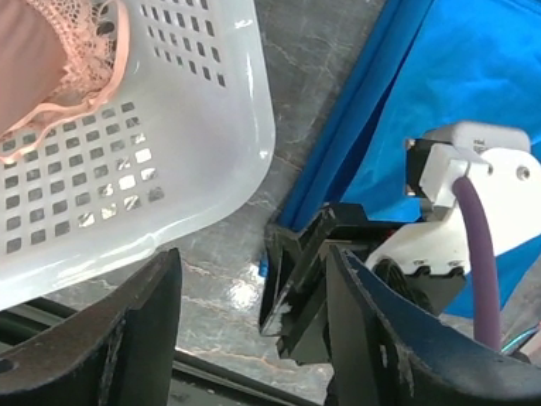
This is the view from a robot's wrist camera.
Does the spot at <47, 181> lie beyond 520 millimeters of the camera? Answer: no
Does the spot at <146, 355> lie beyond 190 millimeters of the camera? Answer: no
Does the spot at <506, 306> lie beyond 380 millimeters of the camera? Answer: yes
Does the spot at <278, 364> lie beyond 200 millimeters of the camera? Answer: yes
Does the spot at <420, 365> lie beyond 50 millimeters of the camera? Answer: yes
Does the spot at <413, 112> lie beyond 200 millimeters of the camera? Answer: yes
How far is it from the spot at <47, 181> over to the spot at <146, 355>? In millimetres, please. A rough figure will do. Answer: 172 millimeters or so.
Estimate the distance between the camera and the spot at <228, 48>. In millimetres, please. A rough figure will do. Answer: Its depth is about 202 millimeters.
